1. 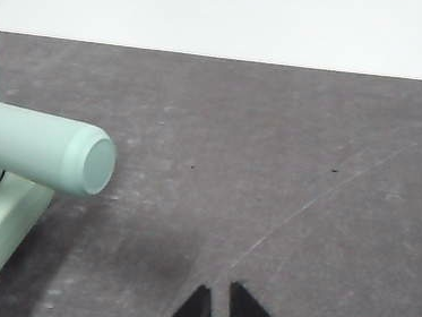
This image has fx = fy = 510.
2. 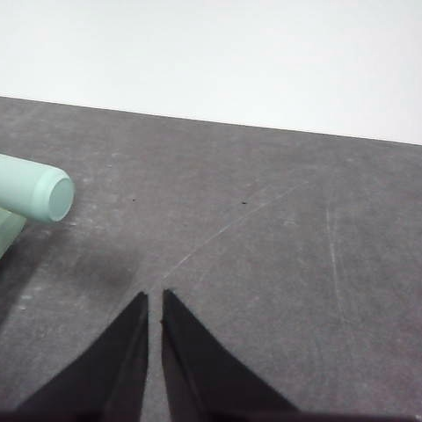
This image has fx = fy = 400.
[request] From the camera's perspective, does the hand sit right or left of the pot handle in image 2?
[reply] right
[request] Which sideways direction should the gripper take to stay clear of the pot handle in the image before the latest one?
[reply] right
